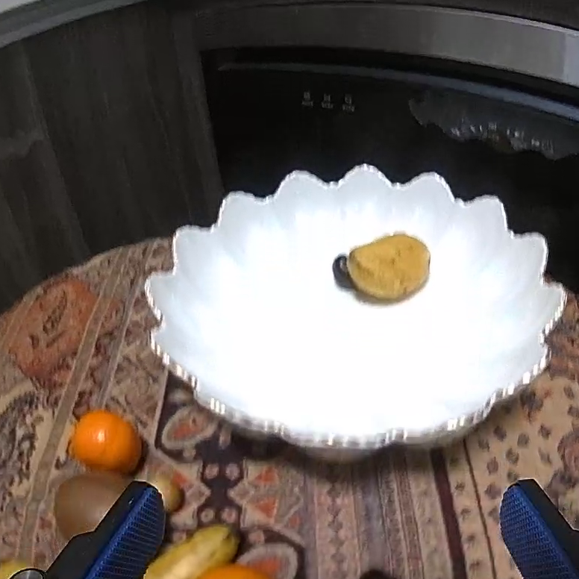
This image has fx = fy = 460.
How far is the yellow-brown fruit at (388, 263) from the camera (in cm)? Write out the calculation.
Physical size: about 5.0 cm
Edges: (379, 239), (402, 298)
Apparent size = sqrt((402 - 379)^2 + (298 - 239)^2) = 63 px
Distance from the camera = focal length * physical size / apparent size = 460 * 5.0 / 63 = 36.5 cm
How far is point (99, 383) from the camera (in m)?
0.33
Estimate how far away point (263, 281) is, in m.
0.38
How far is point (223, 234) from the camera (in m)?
0.37
